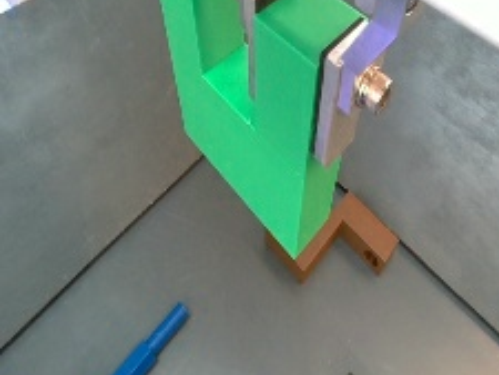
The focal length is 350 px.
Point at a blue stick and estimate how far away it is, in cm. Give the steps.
Position in the image: (140, 362)
Opposite edges: (134, 350), (152, 365)
Size in the image = sqrt((152 - 134)^2 + (365 - 350)^2) = 23 px
True size: about 2.2 cm
Depth = focal length * true size / size in the image = 350 * 2.2 / 23 = 33.5 cm
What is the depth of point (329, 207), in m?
0.198
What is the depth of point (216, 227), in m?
0.431
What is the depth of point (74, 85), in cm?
37.7
